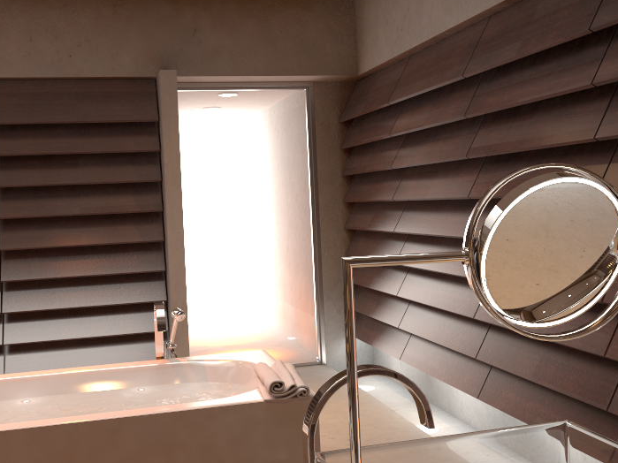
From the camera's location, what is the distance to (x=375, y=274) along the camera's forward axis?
5.13m

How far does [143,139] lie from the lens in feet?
16.1

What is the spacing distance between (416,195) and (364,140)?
0.88 meters

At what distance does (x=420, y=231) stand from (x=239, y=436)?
76.8 inches

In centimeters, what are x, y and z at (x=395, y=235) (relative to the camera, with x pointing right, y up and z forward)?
(53, -2, 485)

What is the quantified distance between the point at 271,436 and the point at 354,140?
295 centimetres

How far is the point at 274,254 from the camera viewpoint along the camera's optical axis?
549 centimetres

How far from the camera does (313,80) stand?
546 centimetres

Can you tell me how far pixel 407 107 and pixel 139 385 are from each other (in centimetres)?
224

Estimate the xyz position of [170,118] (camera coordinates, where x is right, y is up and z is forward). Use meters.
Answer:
(-0.85, 0.69, 4.75)

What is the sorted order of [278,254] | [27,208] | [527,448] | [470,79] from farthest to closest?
[278,254], [27,208], [470,79], [527,448]

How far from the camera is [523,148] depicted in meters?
3.17

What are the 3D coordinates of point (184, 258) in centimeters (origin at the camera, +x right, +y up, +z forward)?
(-76, -16, 480)

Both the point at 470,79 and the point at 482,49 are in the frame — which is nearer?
the point at 482,49

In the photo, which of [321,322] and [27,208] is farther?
[321,322]

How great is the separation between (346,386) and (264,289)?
3.17ft

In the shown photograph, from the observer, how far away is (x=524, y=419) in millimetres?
3315

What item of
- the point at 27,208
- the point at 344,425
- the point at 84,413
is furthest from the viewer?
the point at 27,208

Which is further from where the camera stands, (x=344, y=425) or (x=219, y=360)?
(x=344, y=425)

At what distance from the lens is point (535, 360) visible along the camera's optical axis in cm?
327

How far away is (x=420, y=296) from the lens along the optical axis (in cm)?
434

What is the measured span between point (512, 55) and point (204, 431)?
192 cm

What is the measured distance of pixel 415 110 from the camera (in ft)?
14.3
